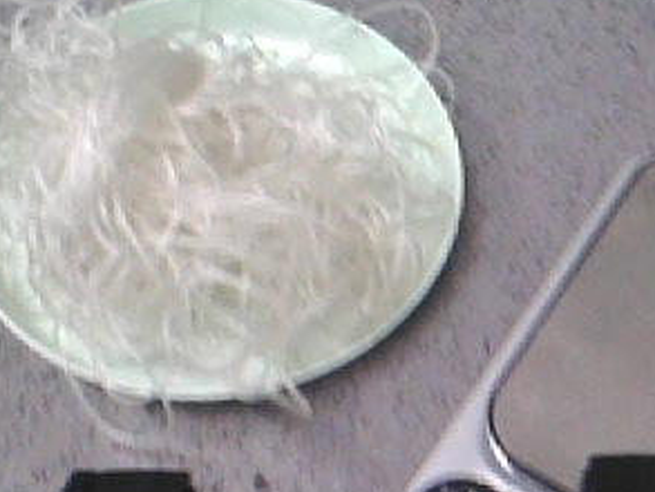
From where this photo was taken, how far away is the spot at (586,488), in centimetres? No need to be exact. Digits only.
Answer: 11
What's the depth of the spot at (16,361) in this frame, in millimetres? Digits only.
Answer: 393
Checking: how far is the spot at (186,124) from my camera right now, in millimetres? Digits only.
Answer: 357
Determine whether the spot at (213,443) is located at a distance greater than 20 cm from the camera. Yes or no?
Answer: Yes.
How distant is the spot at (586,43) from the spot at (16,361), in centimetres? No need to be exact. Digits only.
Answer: 27
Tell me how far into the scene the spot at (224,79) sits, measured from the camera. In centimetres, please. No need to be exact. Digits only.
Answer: 38
